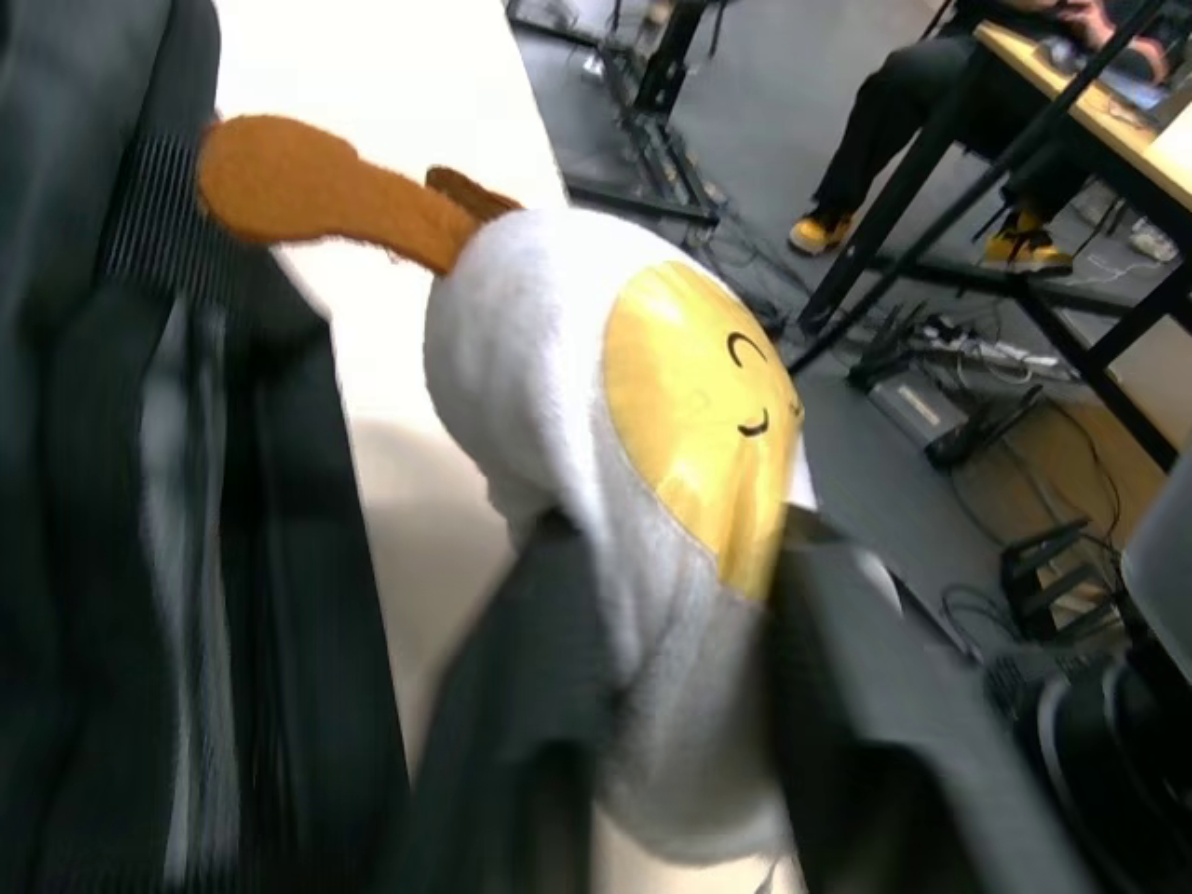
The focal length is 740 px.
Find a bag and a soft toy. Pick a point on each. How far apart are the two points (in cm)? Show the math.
Bag: at (200, 731), depth ≈ 9.8 cm
Soft toy: at (609, 386), depth ≈ 7.8 cm
Offset in the image plane ≈ 7.1 cm
Depth offset = 9.8 − 7.8 = 2.0 cm
Straight-line distance = √(offset in the image plane² + depth offset²) = √(7.1² + 2.0²) = 7.4 cm
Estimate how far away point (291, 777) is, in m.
0.107
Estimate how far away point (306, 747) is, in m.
0.111
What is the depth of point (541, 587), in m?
0.068
